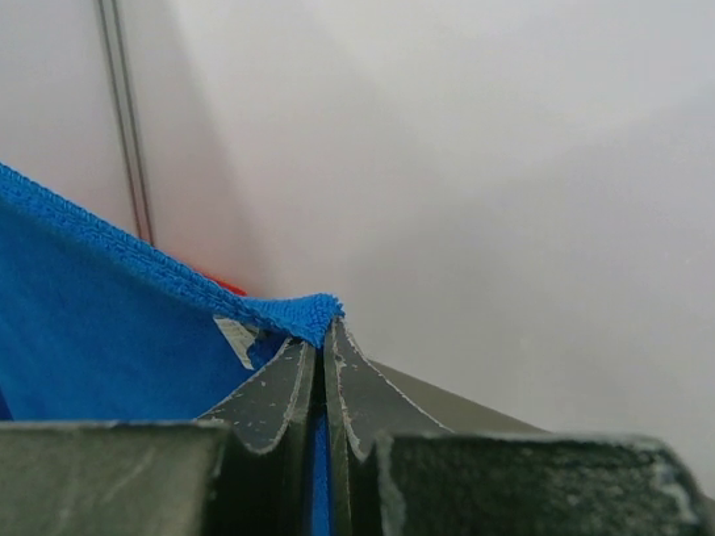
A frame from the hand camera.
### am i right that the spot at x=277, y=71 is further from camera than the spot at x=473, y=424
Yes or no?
no

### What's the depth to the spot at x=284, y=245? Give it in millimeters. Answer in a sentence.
The z-distance from the camera to the spot at x=284, y=245 is 947 mm.

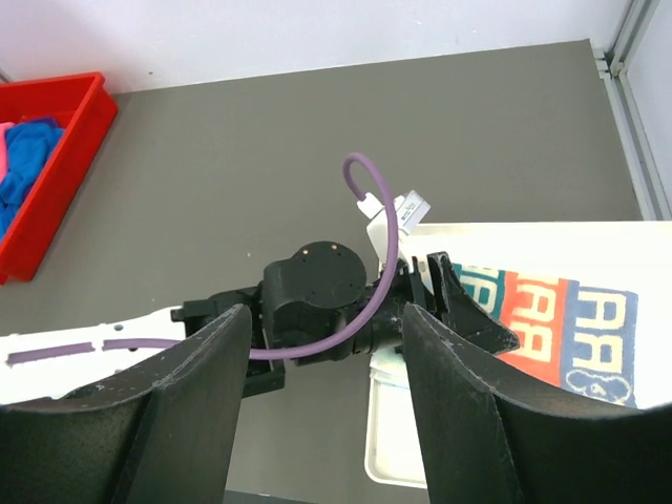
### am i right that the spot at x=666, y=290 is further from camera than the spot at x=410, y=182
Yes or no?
no

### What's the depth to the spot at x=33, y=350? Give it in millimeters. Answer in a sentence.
The z-distance from the camera to the spot at x=33, y=350 is 277 mm.

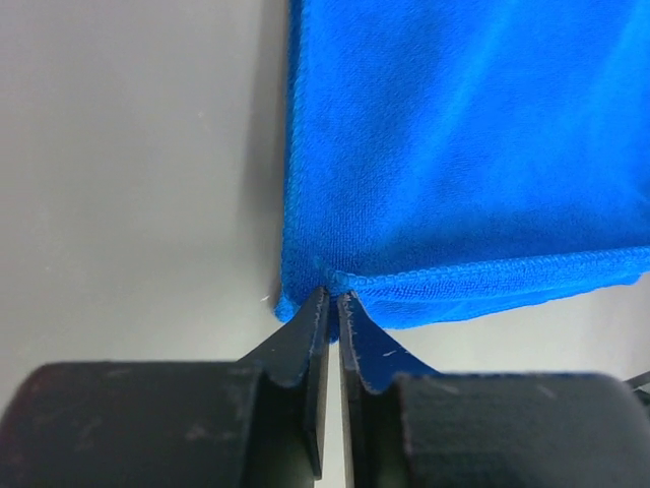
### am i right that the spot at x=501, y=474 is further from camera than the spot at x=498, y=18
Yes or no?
no

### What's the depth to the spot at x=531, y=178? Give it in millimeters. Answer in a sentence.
The z-distance from the camera to the spot at x=531, y=178 is 218 mm.

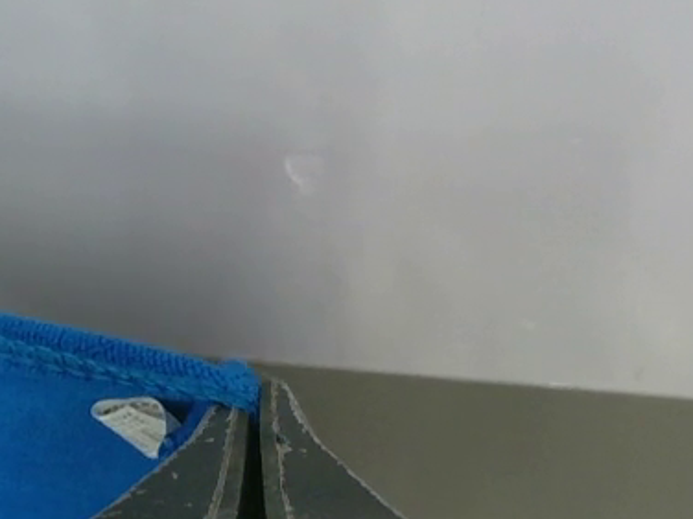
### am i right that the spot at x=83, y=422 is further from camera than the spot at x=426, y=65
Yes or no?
no

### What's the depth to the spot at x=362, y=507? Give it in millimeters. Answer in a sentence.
The z-distance from the camera to the spot at x=362, y=507 is 84 mm.

